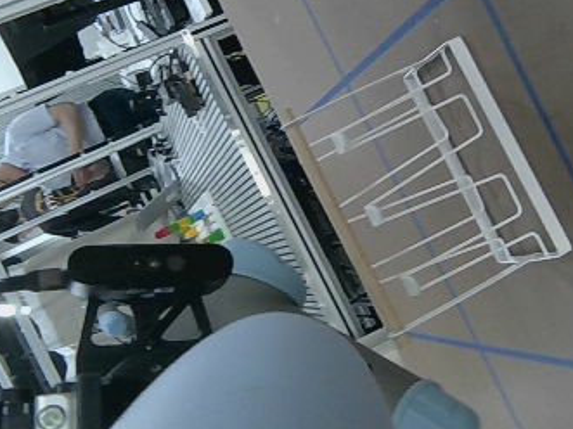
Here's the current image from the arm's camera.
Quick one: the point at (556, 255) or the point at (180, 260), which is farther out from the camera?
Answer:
the point at (556, 255)
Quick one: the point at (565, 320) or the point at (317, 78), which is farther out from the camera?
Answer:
the point at (317, 78)
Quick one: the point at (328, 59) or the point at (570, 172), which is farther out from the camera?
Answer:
the point at (328, 59)
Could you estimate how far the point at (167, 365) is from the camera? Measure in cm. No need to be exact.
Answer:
approximately 41 centimeters
